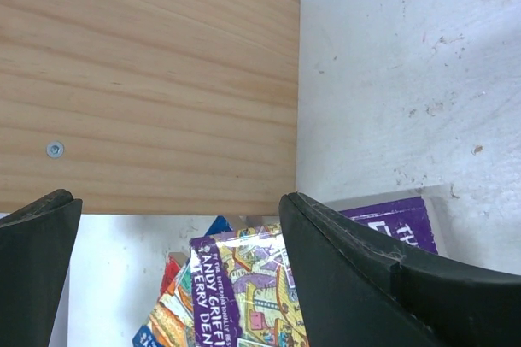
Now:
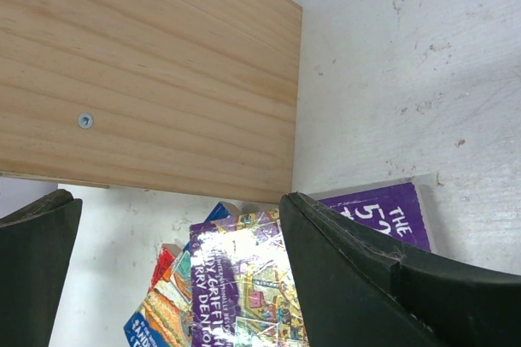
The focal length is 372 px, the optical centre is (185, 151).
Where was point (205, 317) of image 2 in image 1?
[207, 337]
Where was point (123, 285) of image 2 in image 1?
[136, 291]
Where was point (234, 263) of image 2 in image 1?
[234, 281]
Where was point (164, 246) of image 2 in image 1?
[170, 255]
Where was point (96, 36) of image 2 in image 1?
[63, 57]
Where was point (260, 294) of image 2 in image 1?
[262, 315]
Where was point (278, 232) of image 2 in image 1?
[277, 249]
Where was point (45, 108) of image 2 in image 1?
[9, 141]
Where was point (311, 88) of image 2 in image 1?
[312, 88]
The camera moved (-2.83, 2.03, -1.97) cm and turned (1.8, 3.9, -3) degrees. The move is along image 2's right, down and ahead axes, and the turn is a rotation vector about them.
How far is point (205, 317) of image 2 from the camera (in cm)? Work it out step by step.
Same point in image 1: (207, 337)
Lens distortion: small
Without the rotation = (207, 337) rotated by (-1.8, -3.9, 3) degrees = (172, 352)
Parallax in y = 352 - 317 = 35 px
Pixels from centre = 352 - 151 = 201 px
Depth = (focal length · move down - pixels from centre · move ahead) / parallax = (372 · 2.03 - 201 · (-1.97)) / 35 = (755.16 - (-395.97)) / 35 = 1151.13 / 35 = 32.9 cm
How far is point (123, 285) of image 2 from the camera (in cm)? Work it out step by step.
Same point in image 1: (136, 291)
Lens distortion: small
Without the rotation = (136, 291) rotated by (-1.8, -3.9, 3) degrees = (101, 303)
Parallax in x = 101 - 123 = -22 px
Pixels from centre = 101 - 185 = -84 px
Depth = (focal length · move right - pixels from centre · move ahead) / parallax = (372 · (-2.83) - (-84) · (-1.97)) / (-22) = (-1052.76 - 165.48) / (-22) = -1218.24 / (-22) = 55.4 cm
